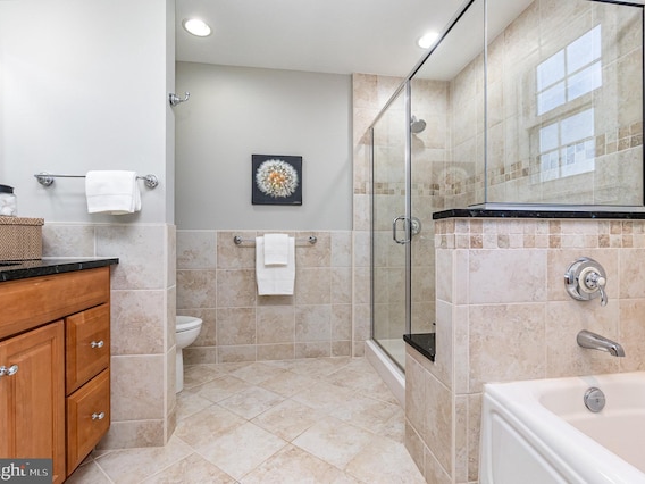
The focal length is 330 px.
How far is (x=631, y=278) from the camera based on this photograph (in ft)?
3.86

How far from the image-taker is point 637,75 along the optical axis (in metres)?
1.30

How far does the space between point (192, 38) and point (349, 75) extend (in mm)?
1204

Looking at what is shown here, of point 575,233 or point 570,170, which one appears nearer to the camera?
point 575,233

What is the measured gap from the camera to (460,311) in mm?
1072

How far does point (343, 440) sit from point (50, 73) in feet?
7.08

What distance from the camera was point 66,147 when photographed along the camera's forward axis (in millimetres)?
1542

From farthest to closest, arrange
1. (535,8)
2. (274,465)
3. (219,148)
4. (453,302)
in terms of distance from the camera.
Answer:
(219,148), (535,8), (274,465), (453,302)

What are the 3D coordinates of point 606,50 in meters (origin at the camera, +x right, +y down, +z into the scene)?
(1.28, -0.86, 1.42)

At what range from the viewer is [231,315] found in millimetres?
2612

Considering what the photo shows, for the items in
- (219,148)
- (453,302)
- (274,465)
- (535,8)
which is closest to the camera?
(453,302)

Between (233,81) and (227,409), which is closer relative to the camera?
(227,409)

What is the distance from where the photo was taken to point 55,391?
116 cm

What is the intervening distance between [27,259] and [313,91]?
7.16 ft

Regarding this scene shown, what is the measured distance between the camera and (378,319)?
2.62 m

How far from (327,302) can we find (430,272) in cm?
130

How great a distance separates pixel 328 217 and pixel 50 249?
176 centimetres

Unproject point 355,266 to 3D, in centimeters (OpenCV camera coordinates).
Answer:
(28, 20, 271)

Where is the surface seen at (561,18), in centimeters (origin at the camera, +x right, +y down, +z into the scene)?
(122, -114, 162)

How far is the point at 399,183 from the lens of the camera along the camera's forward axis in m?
2.31

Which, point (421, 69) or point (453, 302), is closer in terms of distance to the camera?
point (453, 302)

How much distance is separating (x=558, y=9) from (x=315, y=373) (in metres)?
2.59

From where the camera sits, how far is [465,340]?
1073 mm
